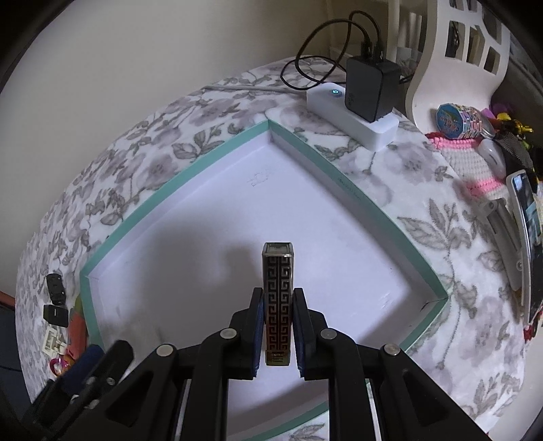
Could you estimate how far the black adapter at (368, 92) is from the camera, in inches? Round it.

About 6 inches

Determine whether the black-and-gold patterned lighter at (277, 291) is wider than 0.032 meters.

No

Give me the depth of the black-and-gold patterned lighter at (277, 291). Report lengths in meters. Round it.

About 0.11 meters

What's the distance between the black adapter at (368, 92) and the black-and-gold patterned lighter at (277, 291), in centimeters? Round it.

About 19 centimeters

